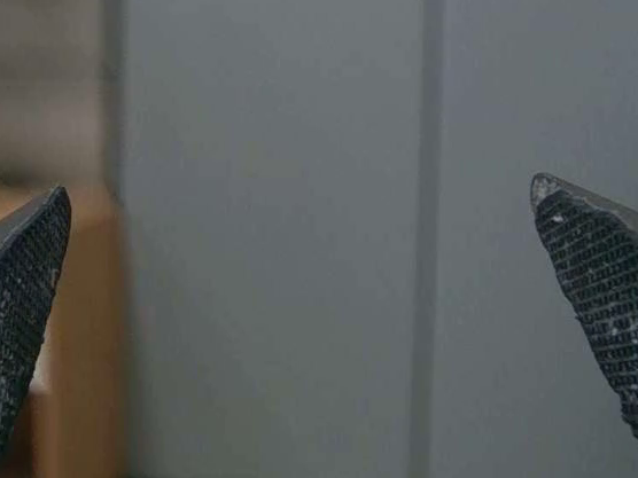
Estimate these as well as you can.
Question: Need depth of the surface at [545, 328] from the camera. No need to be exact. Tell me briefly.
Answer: The z-distance from the camera to the surface at [545, 328] is 929mm.

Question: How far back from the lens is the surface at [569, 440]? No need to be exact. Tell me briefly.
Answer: The surface at [569, 440] appears at a camera distance of 948mm.

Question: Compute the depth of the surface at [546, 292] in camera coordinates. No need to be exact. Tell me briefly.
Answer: The distance between the lens and the surface at [546, 292] is 930mm.

